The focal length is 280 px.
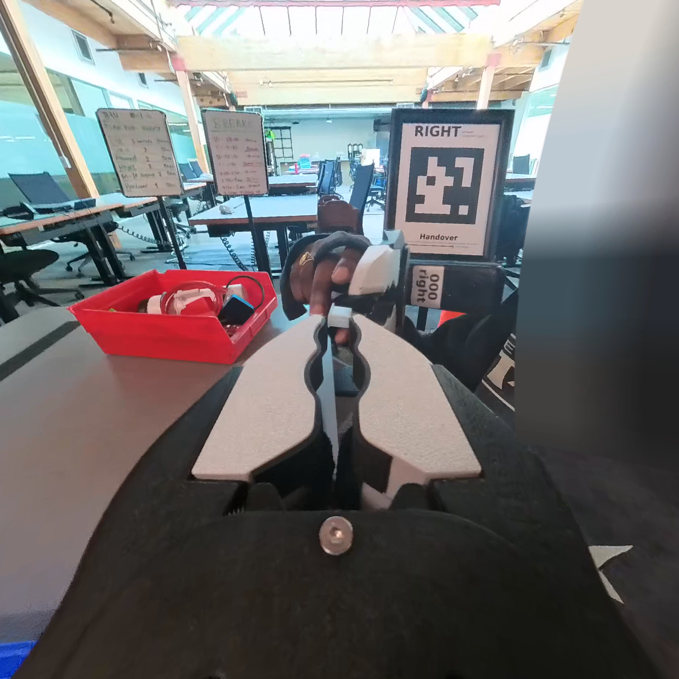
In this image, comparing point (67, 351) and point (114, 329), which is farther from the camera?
point (67, 351)

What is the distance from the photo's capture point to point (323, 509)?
0.288 metres

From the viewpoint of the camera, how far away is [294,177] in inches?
125.79

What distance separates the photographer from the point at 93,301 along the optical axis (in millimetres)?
524

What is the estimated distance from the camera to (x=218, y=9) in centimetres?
497.5

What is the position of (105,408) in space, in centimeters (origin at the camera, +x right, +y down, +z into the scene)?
(-34.4, 10.2, 41.9)

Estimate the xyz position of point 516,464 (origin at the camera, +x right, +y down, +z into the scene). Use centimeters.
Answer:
(4.0, 2.8, 6.4)

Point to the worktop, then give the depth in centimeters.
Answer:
(73, 422), 39.9 centimeters

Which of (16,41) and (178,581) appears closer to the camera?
(178,581)

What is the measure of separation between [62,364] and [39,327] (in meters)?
0.232

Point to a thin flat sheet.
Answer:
[328,389]

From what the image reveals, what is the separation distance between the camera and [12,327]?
25.75 inches

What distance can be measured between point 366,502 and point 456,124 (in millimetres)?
709

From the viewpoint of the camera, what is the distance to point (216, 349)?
48.4 centimetres

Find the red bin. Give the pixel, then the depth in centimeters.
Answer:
(161, 330), 47.3 centimeters

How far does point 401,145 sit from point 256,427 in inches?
27.38

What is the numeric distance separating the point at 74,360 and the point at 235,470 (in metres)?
0.661

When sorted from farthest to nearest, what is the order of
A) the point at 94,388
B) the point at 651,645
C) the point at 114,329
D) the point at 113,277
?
the point at 113,277 > the point at 114,329 > the point at 94,388 > the point at 651,645

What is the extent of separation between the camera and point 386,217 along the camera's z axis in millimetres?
627

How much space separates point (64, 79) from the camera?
4536mm
